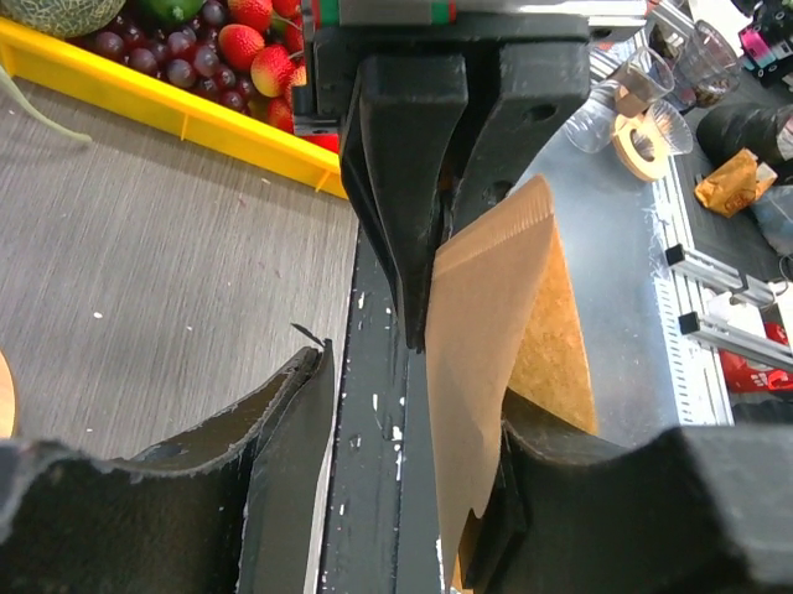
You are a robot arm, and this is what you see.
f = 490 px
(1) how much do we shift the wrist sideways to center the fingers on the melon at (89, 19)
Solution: left by 21.0 cm
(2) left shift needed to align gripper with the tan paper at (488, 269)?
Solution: no
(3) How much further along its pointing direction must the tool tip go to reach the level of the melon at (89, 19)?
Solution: around 28.8 cm
